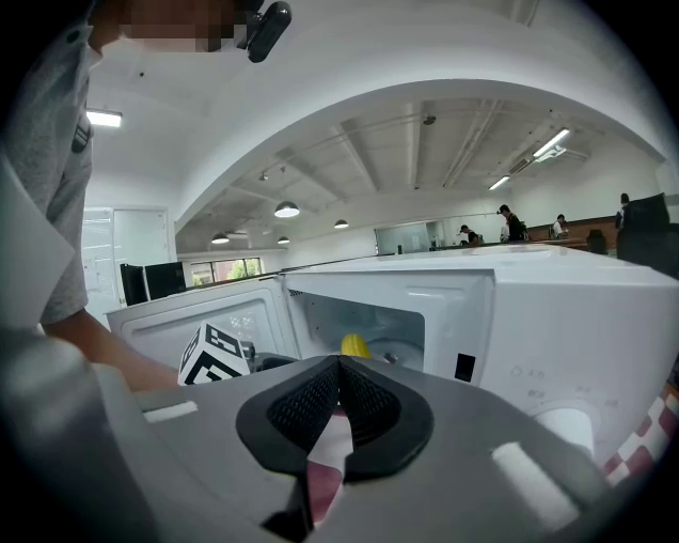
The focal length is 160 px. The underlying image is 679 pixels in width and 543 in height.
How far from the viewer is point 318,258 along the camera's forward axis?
18.613 feet

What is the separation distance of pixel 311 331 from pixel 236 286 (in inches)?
7.26

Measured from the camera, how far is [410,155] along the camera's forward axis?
3272 millimetres

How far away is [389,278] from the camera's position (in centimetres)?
12.0

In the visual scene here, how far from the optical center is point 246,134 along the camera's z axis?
3.898 feet

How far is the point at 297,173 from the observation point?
3.330 m

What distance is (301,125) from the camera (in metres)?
1.027

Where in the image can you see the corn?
(353, 344)

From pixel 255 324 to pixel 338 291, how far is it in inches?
8.38

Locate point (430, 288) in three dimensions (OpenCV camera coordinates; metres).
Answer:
(0.058, 0.010, 0.094)

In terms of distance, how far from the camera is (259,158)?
4.312ft

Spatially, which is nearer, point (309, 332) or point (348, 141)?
point (309, 332)

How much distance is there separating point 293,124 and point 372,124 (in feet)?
6.963

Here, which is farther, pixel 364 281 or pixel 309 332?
pixel 309 332

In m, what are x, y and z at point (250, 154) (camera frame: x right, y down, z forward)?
(-0.851, -1.115, 1.229)

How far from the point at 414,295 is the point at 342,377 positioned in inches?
2.90

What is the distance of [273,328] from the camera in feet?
0.993

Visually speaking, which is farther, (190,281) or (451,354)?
(190,281)
